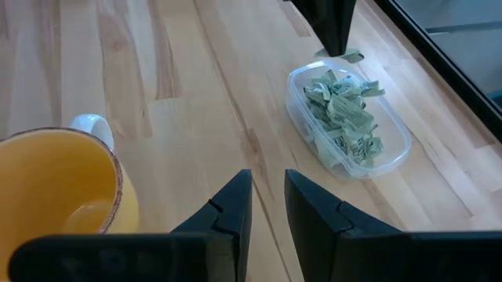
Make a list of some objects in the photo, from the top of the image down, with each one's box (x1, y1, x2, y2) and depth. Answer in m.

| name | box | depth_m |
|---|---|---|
| clear plastic container | [287, 60, 411, 179] | 0.287 |
| yellow mug | [0, 114, 139, 280] | 0.187 |

